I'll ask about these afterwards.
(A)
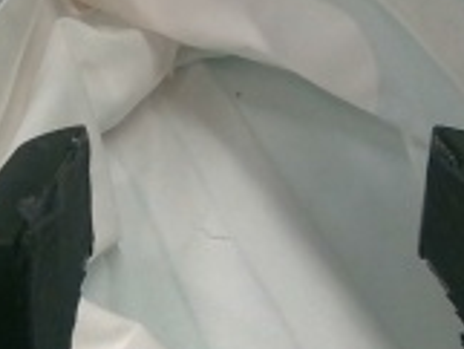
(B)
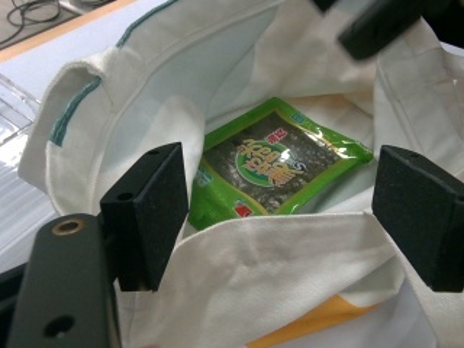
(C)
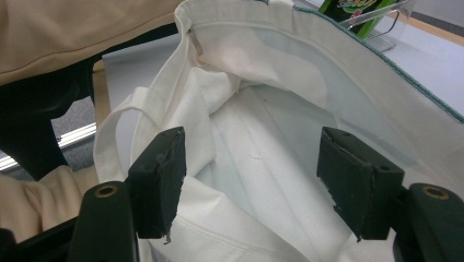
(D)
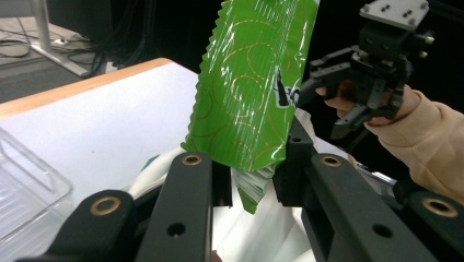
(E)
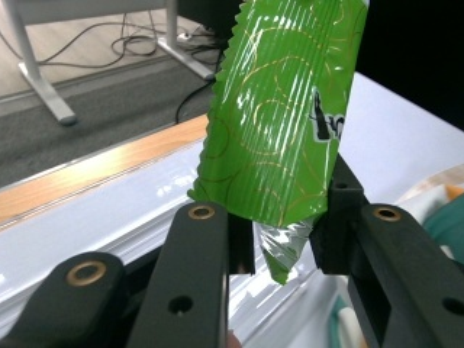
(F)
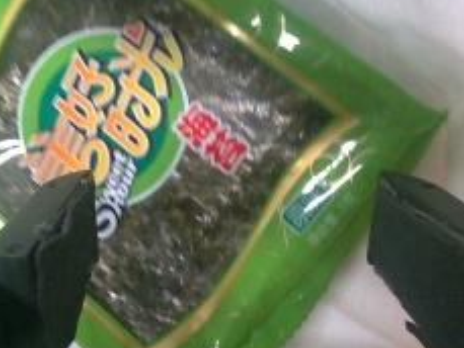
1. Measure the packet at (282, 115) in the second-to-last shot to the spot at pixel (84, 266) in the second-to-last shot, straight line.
6.0 cm
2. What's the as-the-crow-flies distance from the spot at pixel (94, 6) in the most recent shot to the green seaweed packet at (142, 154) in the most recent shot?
4.4 cm
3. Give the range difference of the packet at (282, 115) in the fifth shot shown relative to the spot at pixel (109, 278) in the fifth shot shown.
2.8 cm
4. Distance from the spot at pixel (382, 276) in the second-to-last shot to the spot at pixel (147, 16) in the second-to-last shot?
242.4 cm
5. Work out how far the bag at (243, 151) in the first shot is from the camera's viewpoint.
31.5 cm
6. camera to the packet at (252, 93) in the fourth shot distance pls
8.9 cm
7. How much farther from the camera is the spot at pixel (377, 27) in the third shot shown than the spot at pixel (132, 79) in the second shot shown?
16.2 cm
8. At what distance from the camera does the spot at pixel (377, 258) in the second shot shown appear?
15.9 cm
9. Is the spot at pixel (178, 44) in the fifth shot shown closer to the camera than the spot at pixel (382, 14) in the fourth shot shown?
no
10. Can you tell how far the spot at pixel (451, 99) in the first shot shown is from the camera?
20.6 cm
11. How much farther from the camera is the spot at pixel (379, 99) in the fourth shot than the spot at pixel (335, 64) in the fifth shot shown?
15.4 cm
